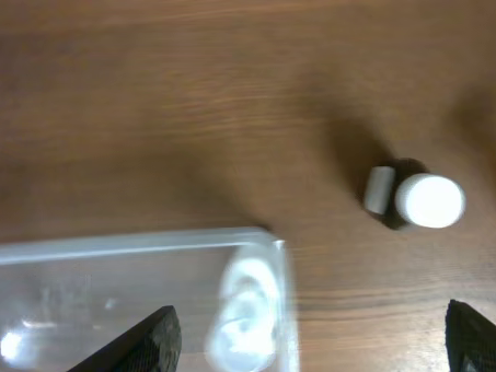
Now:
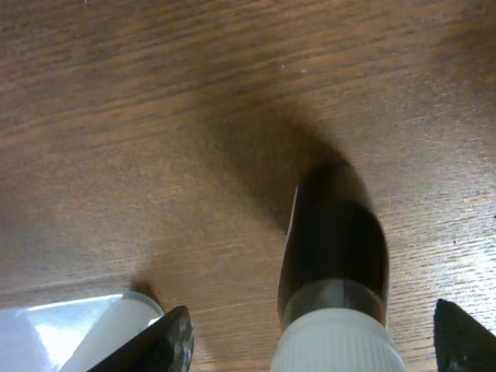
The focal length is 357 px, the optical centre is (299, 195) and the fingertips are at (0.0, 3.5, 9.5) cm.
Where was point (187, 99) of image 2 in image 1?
[321, 120]
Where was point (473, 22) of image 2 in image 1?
[464, 105]
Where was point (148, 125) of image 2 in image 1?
[296, 130]
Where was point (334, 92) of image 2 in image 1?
[396, 128]
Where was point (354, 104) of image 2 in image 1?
[405, 135]
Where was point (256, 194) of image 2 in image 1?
[347, 176]
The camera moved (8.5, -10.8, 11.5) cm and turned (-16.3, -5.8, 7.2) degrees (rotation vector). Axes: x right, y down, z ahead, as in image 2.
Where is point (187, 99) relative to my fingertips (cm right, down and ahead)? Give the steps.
Match in image 1: (321, 120)
Lens distortion: small
With the camera's turn undone = (321, 120) rotated by (16.3, 5.8, -7.2) degrees = (345, -3)
Parallax in x = 345 − 187 = 158 px
Pixels from centre = 345 − 299 = 46 px
Depth = (focal length × move right − pixels from centre × move ahead) ÷ parallax = (357 × 8.5 − 46 × 11.5) ÷ 158 = (3034.5 − 529) ÷ 158 = 2505.5 ÷ 158 = 15.9 cm
Right of the camera = (x − centre x) × depth ÷ focal length = (187 − 299) × 15.9 ÷ 357 = -5.0 cm
Down from the camera = (y − centre y) × depth ÷ focal length = (99 − 195) × 15.9 ÷ 357 = -4.3 cm
From the fingertips = (right, down, depth) − fingertips = (-5.0, -4.3, 15.9) − (0.0, 3.5, 9.5) = (-5.0, -7.8, 6.4) cm
Between the fingers? no
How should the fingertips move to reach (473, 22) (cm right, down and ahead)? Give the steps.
Match in image 1: (464, 105)
Lens distortion: small
With the camera's turn undone = (464, 105) rotated by (16.3, 5.8, -7.2) degrees = (515, -52)
Parallax in y = -52 − 22 = -74 px
Pixels from centre = -52 − 195 = -247 px
Depth = (focal length × move down − pixels from centre × move ahead) ÷ parallax = (357 × (-10.8) − (-247) × 11.5) ÷ (-74) = (-3855.6 − (-2840.5)) ÷ (-74) = -1015.1 ÷ (-74) = 13.7 cm
Right of the camera = (x − centre x) × depth ÷ focal length = (473 − 299) × 13.7 ÷ 357 = 6.7 cm
Down from the camera = (y − centre y) × depth ÷ focal length = (22 − 195) × 13.7 ÷ 357 = -6.6 cm
From the fingertips = (right, down, depth) − fingertips = (6.7, -6.6, 13.7) − (0.0, 3.5, 9.5) = (6.7, -10.1, 4.2) cm
Between the fingers? no
